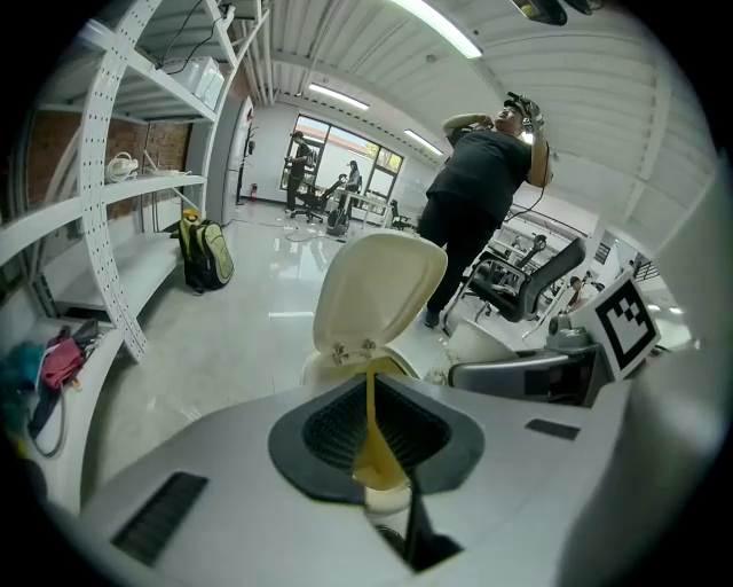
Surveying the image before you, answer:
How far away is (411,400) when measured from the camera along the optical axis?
0.236 ft

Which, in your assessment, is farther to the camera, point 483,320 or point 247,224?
point 247,224

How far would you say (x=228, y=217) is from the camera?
1651 mm

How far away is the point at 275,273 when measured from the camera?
1194 millimetres

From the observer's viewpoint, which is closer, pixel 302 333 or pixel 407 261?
pixel 407 261

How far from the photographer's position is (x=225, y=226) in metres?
1.639

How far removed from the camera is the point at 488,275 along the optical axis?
5.679ft

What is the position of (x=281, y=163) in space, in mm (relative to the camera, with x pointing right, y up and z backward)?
(-2074, 3174, -3395)

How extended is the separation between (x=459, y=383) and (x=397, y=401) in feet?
0.248

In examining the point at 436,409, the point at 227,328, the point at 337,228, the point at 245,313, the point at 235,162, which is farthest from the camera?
the point at 337,228

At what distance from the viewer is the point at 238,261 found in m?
1.144

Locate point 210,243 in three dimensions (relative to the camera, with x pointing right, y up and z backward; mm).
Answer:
(-824, 263, -715)

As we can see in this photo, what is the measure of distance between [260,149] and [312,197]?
7.496 feet

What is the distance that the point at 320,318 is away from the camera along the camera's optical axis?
0.744ft

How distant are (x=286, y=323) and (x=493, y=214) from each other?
47.62 inches

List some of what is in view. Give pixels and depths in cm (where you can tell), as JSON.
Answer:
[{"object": "backpack", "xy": [204, 256]}, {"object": "person", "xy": [481, 196], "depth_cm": 71.2}]

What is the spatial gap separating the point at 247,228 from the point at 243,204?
74.67 inches

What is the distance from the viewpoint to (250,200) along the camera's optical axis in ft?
11.432
